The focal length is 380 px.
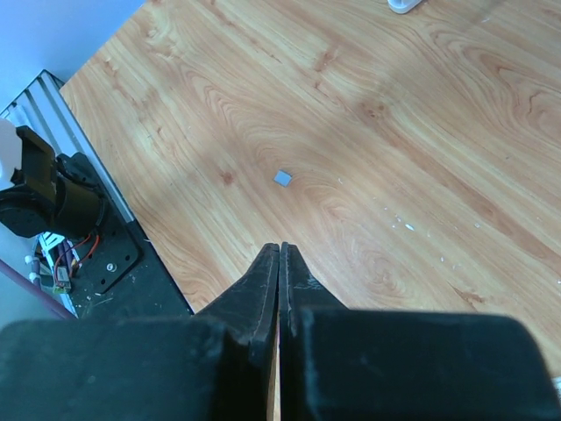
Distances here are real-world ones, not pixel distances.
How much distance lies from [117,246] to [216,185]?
137mm

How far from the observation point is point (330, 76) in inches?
16.05

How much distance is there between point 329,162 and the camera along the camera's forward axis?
0.378m

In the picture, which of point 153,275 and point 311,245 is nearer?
point 311,245

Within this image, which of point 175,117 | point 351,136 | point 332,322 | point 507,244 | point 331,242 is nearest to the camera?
point 332,322

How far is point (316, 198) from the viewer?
1.221ft

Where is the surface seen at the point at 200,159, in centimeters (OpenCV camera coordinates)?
(-9.4, -6.0, 43.8)

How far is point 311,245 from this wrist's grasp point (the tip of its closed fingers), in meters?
0.214

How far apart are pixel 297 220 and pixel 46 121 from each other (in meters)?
0.445

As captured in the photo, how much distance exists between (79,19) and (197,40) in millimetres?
225

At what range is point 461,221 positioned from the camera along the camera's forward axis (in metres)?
0.318

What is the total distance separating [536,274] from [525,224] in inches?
1.57

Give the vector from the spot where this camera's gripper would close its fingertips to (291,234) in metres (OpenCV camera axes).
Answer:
(0.017, 0.006, 0.221)

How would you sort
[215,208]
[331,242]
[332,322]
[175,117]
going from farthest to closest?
[175,117] > [215,208] > [331,242] > [332,322]

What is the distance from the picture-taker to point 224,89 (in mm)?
457

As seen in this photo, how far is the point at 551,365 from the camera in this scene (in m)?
0.269

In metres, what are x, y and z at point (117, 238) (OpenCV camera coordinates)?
(-0.191, 0.032, 0.436)

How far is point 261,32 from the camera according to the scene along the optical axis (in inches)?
18.23

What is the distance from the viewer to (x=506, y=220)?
1.005ft

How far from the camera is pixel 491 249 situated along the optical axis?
304mm

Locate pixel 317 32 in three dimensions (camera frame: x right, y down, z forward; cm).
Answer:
(4.3, -20.6, 43.2)

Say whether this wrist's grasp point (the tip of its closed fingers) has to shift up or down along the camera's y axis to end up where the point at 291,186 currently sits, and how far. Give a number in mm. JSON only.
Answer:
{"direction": "up", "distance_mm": 42}

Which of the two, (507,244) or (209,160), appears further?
(209,160)

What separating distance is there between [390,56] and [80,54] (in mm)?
508

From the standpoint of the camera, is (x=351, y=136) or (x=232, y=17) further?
(x=232, y=17)

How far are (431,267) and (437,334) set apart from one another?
1.007 feet

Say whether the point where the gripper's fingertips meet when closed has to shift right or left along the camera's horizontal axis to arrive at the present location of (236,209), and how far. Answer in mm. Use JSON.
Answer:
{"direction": "left", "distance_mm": 41}
